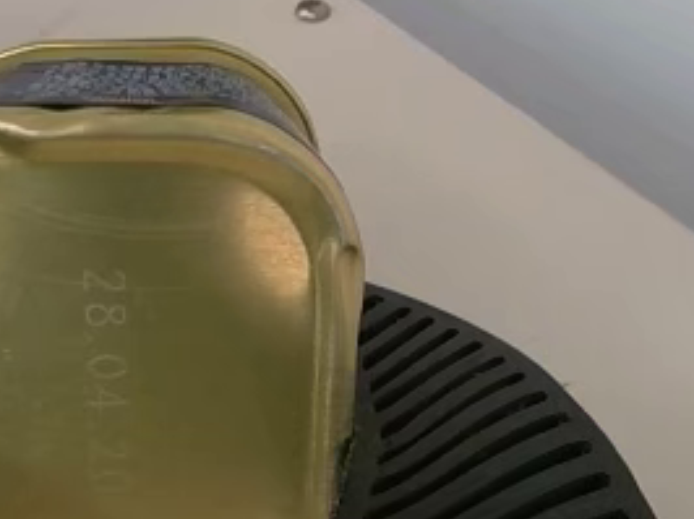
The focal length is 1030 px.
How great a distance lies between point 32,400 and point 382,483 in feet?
0.103

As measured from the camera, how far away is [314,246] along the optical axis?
0.089 meters

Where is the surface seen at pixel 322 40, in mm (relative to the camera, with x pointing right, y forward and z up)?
(-10, 396, 83)

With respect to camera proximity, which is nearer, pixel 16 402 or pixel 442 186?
pixel 16 402

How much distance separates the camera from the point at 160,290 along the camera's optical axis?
0.088 metres

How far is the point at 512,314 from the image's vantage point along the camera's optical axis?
303mm

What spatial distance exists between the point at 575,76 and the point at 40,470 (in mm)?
354

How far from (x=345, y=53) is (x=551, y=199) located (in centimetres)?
10.2

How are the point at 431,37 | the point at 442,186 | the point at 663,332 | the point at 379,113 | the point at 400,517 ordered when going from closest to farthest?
the point at 400,517 → the point at 663,332 → the point at 442,186 → the point at 379,113 → the point at 431,37

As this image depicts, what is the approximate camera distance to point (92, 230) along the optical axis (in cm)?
8.5

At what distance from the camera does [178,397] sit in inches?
3.57

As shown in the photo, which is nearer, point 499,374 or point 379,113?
point 499,374

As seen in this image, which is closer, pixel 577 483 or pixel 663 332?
pixel 577 483

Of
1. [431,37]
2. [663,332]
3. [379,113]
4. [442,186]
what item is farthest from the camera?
[431,37]

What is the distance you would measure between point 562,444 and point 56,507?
0.046 m

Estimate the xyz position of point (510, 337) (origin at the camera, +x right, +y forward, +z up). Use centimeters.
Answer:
(4.5, 29.7, -2.2)

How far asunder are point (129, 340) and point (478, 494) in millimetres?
33

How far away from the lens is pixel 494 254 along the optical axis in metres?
0.319

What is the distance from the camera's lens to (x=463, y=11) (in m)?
0.453

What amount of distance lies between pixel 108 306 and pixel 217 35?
32.6 cm

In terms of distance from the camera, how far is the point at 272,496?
9.5 cm

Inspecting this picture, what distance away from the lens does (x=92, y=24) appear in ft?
1.331

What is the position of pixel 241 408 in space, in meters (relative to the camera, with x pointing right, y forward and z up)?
(-0.010, 0.092, -0.013)
